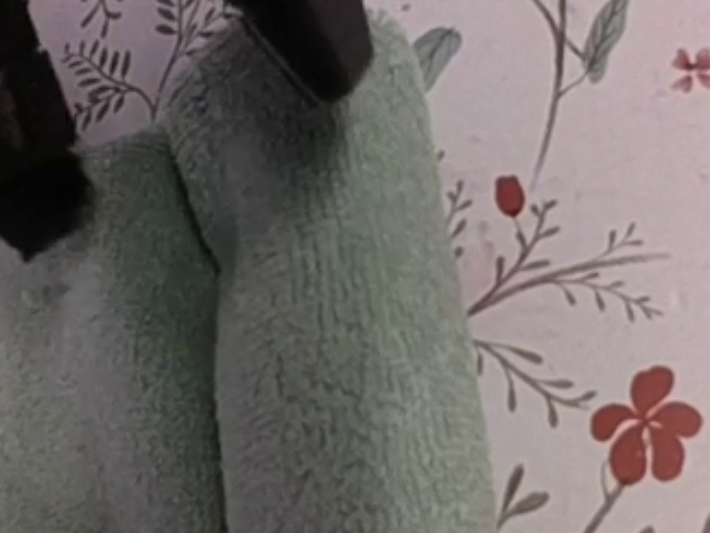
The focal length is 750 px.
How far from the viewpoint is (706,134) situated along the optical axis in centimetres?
12.4

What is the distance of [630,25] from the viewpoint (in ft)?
0.45

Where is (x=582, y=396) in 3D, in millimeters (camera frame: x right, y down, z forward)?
(37, 21, 115)

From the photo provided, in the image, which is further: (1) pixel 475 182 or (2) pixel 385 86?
(1) pixel 475 182

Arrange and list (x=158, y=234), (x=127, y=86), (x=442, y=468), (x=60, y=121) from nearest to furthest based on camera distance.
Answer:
(x=442, y=468), (x=60, y=121), (x=158, y=234), (x=127, y=86)

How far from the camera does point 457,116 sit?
0.14 meters

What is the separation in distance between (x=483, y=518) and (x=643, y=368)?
0.04 meters

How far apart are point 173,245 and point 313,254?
42 mm

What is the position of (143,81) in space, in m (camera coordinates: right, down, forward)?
(-0.052, -0.045, 0.173)

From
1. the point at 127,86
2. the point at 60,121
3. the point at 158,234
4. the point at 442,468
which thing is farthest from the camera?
the point at 127,86

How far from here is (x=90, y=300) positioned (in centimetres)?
13.8

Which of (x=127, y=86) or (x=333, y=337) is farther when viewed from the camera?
(x=127, y=86)

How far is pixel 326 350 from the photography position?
0.09m

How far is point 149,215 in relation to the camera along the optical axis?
0.440 ft

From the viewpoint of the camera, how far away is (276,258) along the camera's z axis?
10.2 cm

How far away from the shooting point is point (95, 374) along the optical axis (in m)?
0.13

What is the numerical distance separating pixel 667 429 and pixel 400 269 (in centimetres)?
5.1

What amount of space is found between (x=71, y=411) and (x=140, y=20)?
10.4 cm

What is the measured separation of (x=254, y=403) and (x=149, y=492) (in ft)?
0.12

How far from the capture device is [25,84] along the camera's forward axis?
0.350ft

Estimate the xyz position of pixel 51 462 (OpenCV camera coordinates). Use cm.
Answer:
(-5.9, 3.7, 13.2)

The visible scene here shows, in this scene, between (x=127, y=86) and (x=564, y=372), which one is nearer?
(x=564, y=372)
